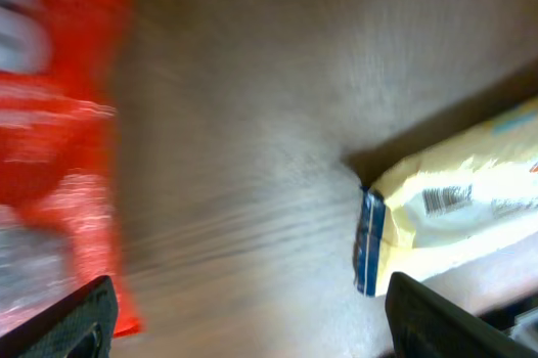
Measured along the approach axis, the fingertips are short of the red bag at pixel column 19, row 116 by 1.2 in.
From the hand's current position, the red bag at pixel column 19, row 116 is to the left.
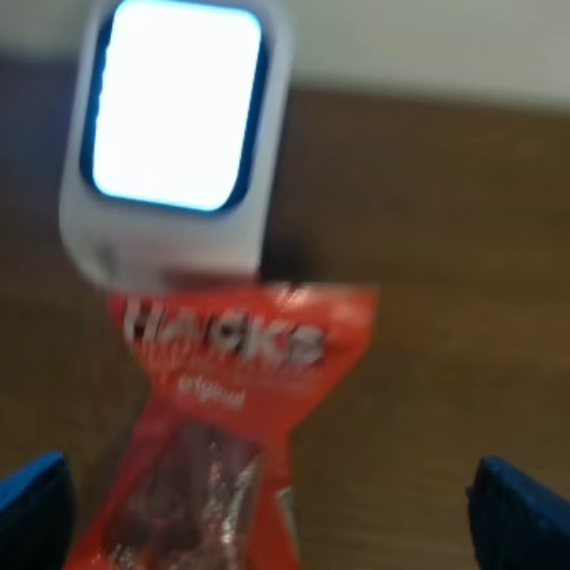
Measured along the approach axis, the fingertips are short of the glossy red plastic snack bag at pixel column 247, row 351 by 4.5 in.
